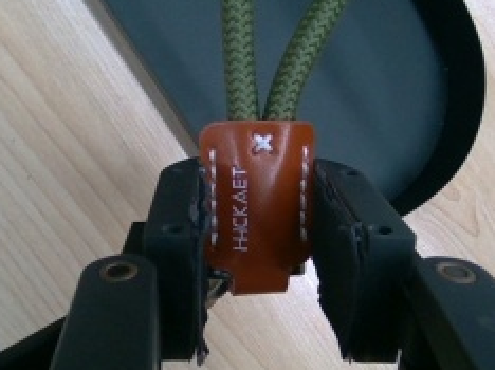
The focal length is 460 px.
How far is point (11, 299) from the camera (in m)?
0.24
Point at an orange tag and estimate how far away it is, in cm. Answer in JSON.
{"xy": [254, 151], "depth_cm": 9.5}
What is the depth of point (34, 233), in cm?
23.7
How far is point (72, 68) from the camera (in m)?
0.24
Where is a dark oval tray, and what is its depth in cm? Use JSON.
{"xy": [392, 102], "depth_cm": 25.9}
